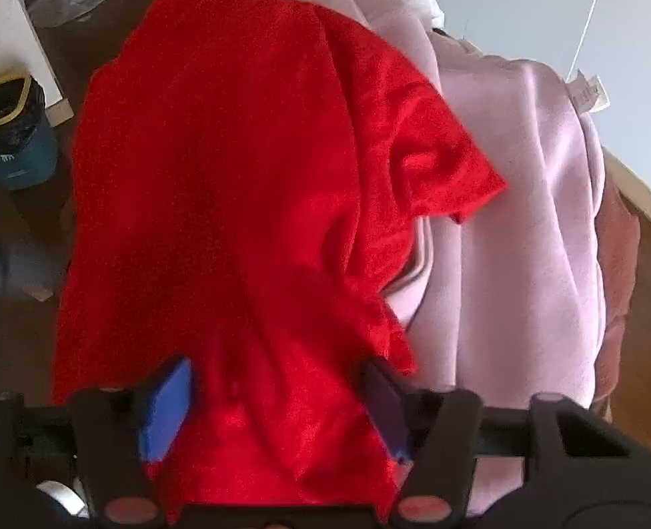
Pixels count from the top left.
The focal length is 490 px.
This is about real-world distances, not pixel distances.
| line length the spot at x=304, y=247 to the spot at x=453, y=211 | 5.9cm |
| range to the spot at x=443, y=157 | 17.3cm |
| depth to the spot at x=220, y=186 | 16.0cm |
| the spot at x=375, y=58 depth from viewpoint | 17.9cm |
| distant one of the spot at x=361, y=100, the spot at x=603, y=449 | the spot at x=361, y=100 |
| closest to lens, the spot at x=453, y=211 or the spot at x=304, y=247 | the spot at x=304, y=247 |
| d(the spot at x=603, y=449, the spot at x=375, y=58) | 15.7cm |
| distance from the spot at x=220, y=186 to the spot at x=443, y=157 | 8.0cm |
